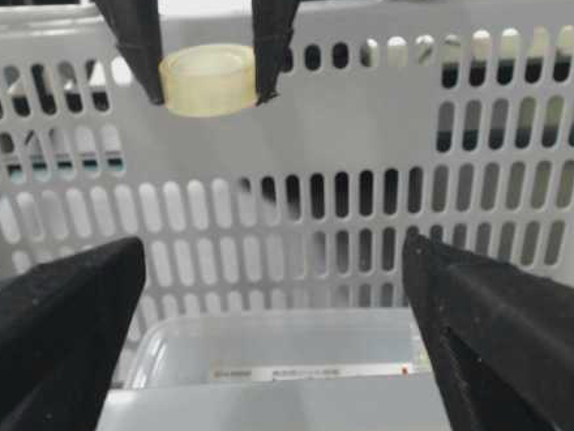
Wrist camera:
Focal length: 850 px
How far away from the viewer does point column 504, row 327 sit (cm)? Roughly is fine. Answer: 11
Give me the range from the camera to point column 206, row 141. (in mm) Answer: 392
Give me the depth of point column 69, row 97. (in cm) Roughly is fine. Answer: 37
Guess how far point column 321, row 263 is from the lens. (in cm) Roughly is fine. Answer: 42
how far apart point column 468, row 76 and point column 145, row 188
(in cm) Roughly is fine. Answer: 16
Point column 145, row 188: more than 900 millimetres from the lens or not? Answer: No.
